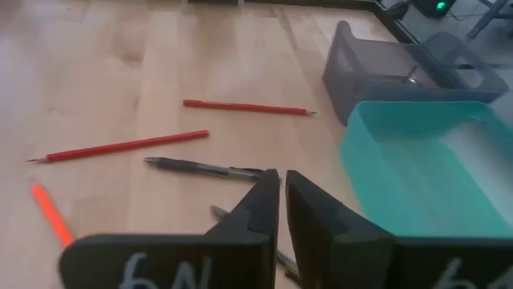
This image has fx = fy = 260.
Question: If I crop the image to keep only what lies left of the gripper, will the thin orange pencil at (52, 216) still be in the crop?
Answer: Yes

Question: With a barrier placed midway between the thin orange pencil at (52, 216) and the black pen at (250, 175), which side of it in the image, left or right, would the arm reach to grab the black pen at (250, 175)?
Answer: Right

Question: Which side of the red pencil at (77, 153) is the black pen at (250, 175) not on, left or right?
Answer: Left

